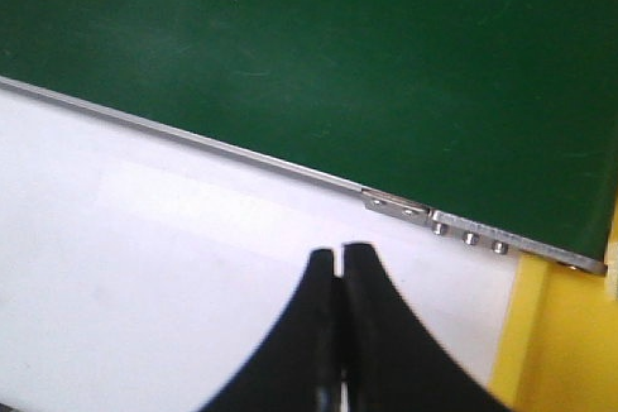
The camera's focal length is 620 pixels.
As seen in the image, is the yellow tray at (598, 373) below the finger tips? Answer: Yes.
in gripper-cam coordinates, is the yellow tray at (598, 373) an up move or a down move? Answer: For pointing at the yellow tray, the required shift in the wrist image is down.
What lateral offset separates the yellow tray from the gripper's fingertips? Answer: Measured left/right from the fingertips, the yellow tray sits 13.1 cm to the right.
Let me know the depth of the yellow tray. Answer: The camera sees the yellow tray at a depth of 32.1 cm.
